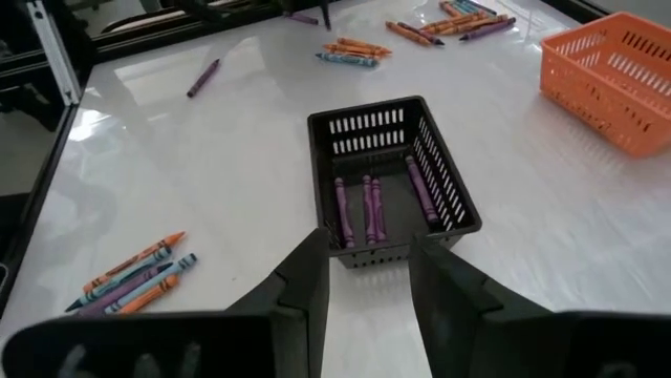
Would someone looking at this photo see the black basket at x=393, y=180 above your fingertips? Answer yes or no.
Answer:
Yes.
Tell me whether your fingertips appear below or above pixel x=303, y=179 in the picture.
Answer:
Below.
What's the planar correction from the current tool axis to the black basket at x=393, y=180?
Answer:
Right by 4.4 cm, then down by 5.3 cm.
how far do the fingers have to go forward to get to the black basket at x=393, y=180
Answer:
Approximately 21.8 cm.
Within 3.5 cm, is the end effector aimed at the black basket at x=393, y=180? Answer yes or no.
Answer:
No
